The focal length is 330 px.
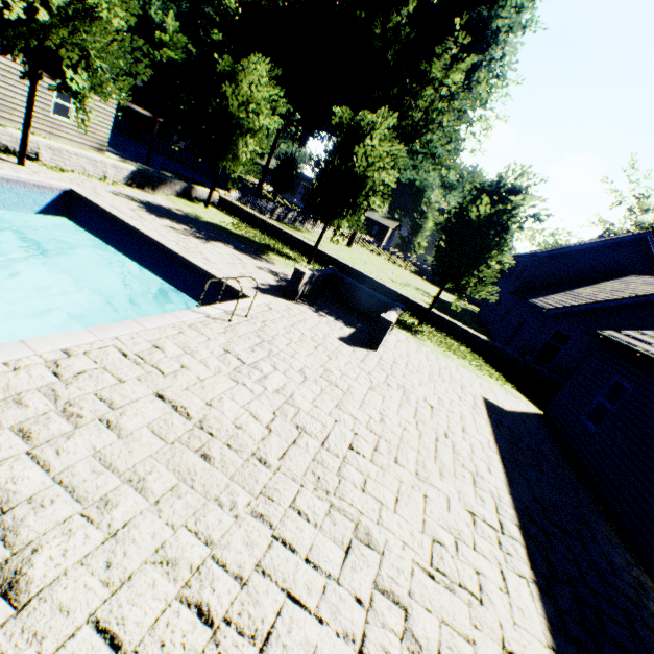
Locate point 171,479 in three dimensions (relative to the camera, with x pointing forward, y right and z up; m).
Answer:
(3.56, -1.66, -1.62)

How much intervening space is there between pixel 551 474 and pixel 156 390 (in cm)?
890

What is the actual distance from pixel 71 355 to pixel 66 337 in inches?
13.9

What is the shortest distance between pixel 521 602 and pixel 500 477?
2.83 metres

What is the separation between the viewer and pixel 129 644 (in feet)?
7.70

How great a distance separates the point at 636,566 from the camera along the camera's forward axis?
6168 millimetres

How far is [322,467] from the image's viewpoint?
4754 millimetres

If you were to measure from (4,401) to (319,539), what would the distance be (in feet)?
12.0

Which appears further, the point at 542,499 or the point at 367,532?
the point at 542,499

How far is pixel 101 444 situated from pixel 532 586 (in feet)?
18.8

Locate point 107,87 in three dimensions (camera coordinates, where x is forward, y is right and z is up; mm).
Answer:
(10341, -6841, 7484)

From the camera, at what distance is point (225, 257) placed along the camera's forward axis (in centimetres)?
1195

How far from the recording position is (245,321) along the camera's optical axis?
25.9 ft

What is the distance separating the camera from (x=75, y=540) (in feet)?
8.92

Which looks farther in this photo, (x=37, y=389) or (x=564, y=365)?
(x=564, y=365)

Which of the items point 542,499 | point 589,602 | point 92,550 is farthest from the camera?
point 542,499

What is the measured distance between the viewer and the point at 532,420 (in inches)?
440

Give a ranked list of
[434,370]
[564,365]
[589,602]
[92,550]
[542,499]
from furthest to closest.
[564,365]
[434,370]
[542,499]
[589,602]
[92,550]

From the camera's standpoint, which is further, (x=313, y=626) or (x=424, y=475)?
(x=424, y=475)

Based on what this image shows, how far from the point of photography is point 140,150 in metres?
29.7

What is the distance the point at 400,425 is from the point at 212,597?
4745 millimetres

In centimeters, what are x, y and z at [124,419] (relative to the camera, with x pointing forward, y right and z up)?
(395, -240, -110)

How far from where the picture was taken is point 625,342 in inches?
390
